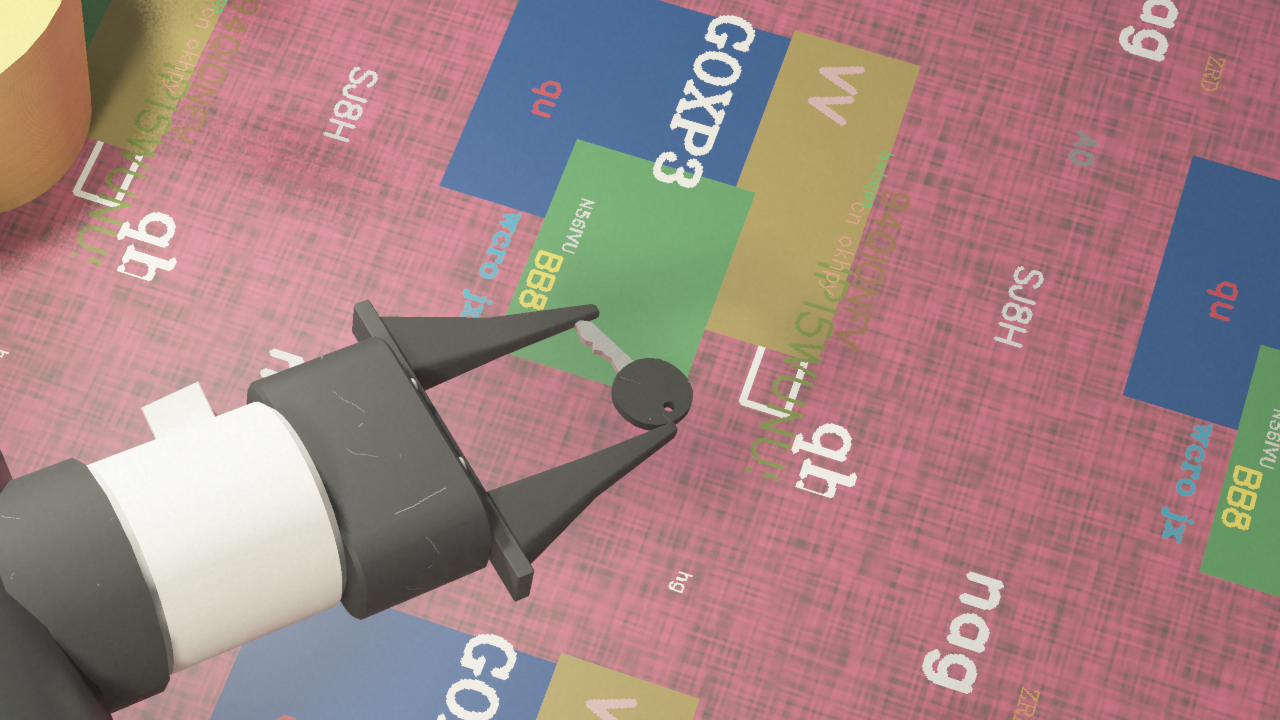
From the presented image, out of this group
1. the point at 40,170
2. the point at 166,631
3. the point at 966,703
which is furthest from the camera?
the point at 40,170

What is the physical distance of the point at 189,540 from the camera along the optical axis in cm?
74.0

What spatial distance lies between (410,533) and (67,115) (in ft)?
1.190

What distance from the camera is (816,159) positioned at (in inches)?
42.55

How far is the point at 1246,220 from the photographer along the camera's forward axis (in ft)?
3.495

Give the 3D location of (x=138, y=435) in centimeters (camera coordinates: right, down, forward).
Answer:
(-21.2, 3.2, 103.2)

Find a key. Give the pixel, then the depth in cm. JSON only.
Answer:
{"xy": [641, 383], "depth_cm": 83.3}

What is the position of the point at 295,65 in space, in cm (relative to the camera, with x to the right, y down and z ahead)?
(-15.5, -13.3, 110.4)

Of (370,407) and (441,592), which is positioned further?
(441,592)

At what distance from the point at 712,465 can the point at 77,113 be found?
31.4cm

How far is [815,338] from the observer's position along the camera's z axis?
1.046m

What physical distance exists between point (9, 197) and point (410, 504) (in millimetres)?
373

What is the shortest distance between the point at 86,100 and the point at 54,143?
0.104ft

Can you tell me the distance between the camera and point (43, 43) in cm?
97.1

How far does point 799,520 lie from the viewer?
3.322 feet

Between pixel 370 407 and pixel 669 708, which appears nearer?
pixel 370 407

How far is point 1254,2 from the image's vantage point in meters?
1.110

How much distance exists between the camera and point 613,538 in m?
1.010
